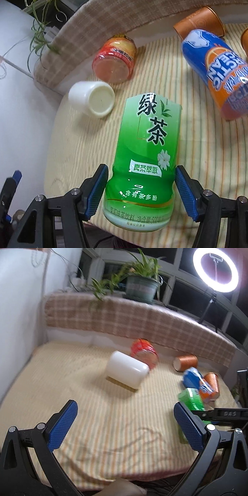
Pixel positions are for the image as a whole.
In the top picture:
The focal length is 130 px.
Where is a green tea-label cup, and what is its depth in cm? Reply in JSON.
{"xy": [145, 154], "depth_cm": 9.8}
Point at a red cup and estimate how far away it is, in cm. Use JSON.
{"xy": [116, 59], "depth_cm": 21.2}
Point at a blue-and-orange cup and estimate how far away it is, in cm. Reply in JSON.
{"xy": [225, 74], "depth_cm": 9.2}
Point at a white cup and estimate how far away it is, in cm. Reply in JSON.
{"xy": [92, 98], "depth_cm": 21.3}
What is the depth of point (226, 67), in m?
0.09
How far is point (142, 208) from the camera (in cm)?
8.2
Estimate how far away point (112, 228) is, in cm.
16.0
